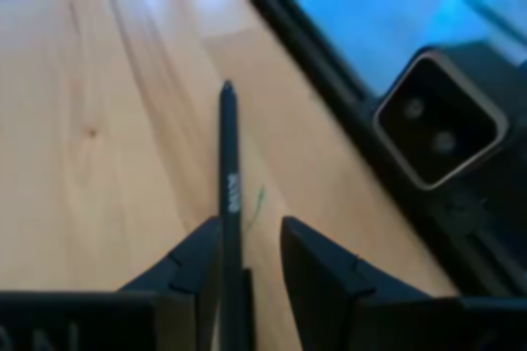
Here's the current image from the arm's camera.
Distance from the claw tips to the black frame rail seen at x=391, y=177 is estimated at eight centimetres.
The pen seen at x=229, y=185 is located four centimetres from the end effector's fingertips.
